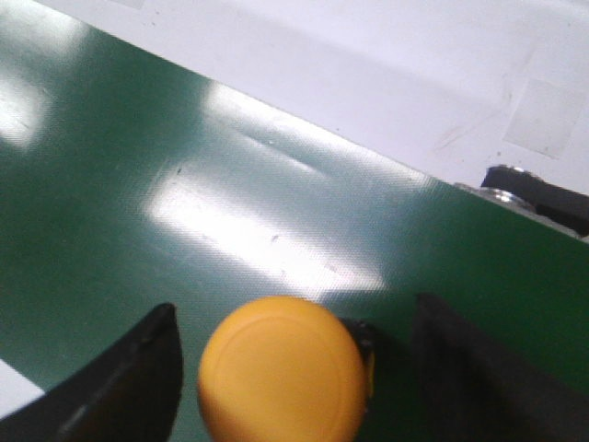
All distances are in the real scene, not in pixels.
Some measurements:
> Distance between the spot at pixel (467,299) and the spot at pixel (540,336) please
1.1 inches
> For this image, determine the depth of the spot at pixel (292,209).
7.3 inches
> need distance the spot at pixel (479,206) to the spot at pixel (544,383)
4.3 inches
